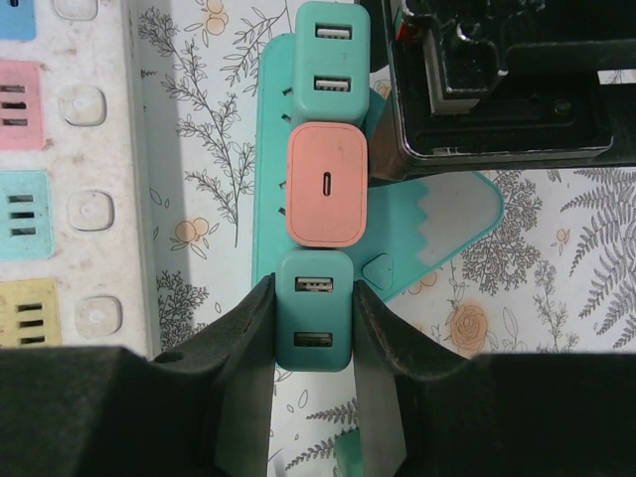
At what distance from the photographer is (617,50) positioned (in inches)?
3.21

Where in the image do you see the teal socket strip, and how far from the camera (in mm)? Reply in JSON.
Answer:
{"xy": [268, 199], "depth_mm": 168}

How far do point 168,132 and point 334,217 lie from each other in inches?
4.32

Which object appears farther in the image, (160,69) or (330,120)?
(160,69)

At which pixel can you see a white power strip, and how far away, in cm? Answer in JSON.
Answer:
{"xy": [60, 149], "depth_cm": 15.2}

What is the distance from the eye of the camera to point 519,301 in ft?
0.808

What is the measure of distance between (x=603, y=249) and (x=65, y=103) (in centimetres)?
32.2

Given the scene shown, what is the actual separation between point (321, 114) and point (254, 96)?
87mm

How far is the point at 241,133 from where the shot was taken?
0.201 metres

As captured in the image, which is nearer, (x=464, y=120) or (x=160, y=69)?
(x=464, y=120)

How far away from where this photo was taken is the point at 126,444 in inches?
1.22

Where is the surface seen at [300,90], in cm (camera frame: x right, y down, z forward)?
(-0.6, -4.8, 12.8)

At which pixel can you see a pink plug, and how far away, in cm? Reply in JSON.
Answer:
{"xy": [325, 186], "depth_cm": 13.0}

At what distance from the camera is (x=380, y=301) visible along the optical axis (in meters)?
0.114

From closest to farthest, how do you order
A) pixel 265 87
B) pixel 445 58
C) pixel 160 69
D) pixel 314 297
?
pixel 445 58 < pixel 314 297 < pixel 265 87 < pixel 160 69

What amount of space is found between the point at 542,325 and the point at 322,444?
0.158m

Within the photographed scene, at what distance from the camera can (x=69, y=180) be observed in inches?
5.99

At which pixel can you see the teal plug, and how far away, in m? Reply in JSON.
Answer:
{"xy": [314, 338], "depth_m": 0.128}

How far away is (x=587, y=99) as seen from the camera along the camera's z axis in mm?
96

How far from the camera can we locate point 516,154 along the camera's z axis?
0.310ft

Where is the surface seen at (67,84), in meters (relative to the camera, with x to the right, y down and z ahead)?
(-0.100, -0.060, 0.152)
